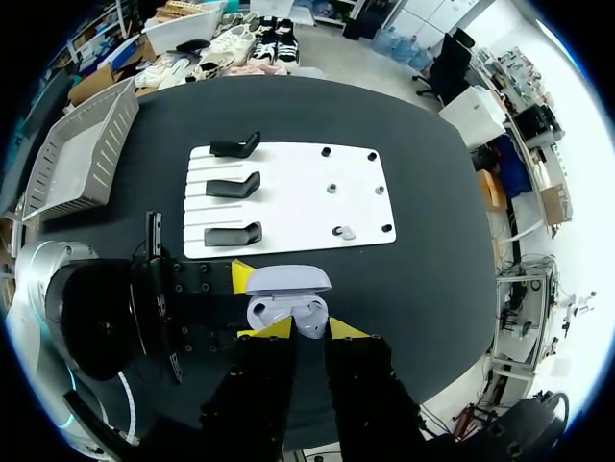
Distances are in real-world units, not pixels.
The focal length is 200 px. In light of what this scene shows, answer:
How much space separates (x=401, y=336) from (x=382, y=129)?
38.0 cm

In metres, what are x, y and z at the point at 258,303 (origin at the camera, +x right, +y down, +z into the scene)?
(-0.031, 0.036, 0.112)

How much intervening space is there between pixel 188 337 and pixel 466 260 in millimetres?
486

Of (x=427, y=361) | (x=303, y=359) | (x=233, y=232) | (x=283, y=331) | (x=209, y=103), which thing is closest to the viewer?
(x=283, y=331)

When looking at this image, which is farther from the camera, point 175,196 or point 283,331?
point 175,196

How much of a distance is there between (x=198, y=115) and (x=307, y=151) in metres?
0.202

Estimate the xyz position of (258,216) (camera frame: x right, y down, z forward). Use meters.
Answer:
(-0.066, -0.032, 0.248)

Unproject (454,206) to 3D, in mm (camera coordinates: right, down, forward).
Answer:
(310, -77, 359)

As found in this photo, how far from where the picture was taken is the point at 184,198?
0.768 feet

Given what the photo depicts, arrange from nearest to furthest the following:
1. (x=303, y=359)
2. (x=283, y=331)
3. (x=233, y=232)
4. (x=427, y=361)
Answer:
(x=283, y=331)
(x=233, y=232)
(x=303, y=359)
(x=427, y=361)

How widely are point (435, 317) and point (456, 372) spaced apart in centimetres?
20.3

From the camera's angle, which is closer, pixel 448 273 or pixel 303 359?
pixel 303 359

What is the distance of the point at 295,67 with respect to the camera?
0.587 meters

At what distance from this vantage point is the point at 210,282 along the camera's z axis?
11.6 centimetres

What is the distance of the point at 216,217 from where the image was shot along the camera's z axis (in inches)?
9.25

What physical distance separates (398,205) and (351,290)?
162mm

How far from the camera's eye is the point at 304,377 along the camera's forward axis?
23.8 cm

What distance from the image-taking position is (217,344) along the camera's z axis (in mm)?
116

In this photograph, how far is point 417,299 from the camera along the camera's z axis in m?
0.299

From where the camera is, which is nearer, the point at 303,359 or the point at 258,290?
the point at 258,290

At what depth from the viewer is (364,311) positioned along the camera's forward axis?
273 mm

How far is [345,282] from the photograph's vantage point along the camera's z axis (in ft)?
0.893

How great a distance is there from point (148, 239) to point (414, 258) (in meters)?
0.350
